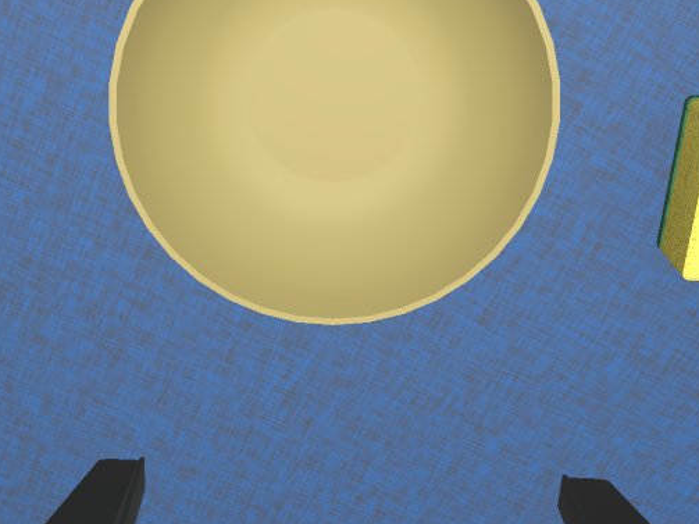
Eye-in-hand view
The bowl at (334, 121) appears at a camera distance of 43.7cm.
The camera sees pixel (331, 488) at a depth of 51.4cm.
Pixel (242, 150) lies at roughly 44.0cm from the camera.
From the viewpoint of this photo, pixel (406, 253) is 43.9cm away.
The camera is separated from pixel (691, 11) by 42.7cm.
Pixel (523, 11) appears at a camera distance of 38.5cm.
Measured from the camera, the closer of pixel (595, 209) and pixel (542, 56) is pixel (542, 56).
